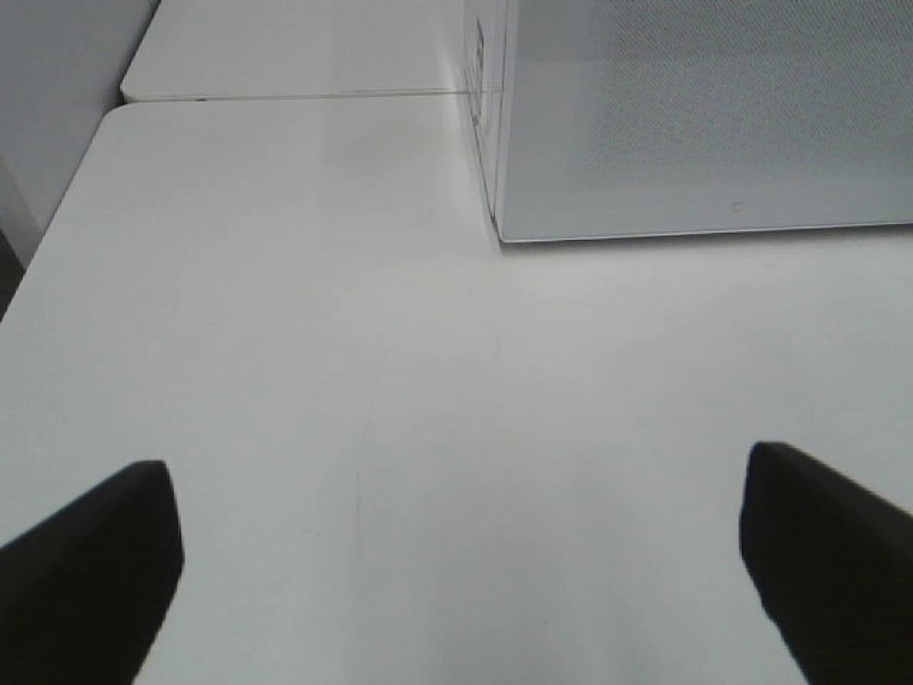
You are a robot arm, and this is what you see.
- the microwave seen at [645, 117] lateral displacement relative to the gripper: 0.132 m to the right
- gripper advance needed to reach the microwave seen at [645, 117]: 0.380 m
